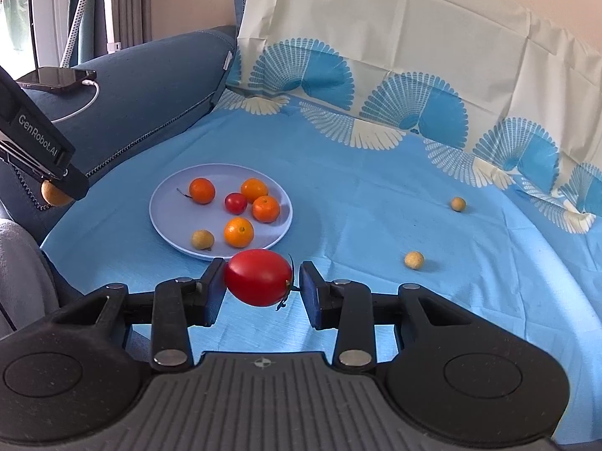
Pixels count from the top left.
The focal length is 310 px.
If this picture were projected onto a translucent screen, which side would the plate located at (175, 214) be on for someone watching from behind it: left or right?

Right

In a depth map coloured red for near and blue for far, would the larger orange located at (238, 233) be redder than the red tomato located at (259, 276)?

No

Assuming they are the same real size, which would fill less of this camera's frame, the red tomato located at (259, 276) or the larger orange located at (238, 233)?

The larger orange

